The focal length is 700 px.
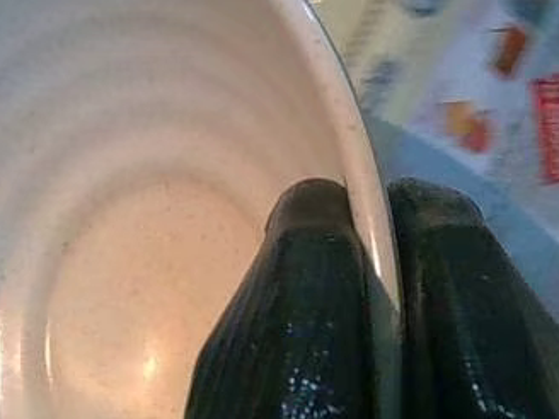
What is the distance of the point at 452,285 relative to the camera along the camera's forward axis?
0.225 ft

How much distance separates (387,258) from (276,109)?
57mm

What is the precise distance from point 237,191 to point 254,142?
0.043 ft

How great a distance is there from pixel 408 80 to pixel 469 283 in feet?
0.54

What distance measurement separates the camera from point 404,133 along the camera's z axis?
227 mm

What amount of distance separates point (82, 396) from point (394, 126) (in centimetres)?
12.3

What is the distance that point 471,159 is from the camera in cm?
23.8

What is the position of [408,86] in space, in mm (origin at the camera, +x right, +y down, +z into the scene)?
(42, -41, 224)

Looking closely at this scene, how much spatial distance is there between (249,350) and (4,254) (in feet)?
0.43

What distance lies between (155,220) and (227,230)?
0.070 ft

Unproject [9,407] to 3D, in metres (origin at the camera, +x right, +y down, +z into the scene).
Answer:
(-0.064, 0.047, 0.173)

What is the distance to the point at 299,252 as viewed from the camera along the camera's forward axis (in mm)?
73

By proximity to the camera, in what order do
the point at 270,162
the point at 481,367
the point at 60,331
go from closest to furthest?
the point at 481,367 → the point at 270,162 → the point at 60,331

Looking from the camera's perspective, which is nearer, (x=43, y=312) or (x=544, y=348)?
(x=544, y=348)

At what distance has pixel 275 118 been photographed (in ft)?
0.42

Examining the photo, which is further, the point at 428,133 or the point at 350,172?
the point at 428,133

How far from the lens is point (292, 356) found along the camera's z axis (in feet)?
0.21

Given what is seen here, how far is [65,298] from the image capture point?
17.3 centimetres

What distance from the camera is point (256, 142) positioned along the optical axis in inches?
5.35

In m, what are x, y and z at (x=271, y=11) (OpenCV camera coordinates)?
(-0.001, -0.026, 0.091)

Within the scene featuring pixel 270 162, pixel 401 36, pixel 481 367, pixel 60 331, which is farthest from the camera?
pixel 401 36

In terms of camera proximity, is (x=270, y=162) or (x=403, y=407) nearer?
(x=403, y=407)

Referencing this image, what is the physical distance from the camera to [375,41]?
8.74 inches
